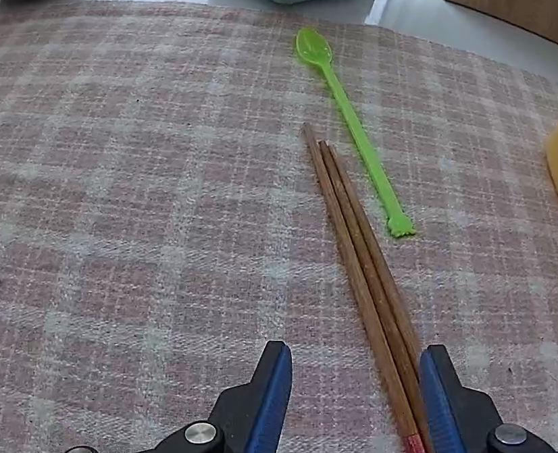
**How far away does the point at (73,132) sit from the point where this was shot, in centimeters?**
22.0 centimeters.

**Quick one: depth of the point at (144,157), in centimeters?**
21.5 centimeters.

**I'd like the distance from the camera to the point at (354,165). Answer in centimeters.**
22.7 centimeters.

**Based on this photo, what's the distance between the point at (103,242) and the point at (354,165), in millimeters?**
138 millimeters.

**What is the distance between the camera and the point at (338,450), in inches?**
5.8 inches.

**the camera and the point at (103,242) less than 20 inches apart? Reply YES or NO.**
YES.

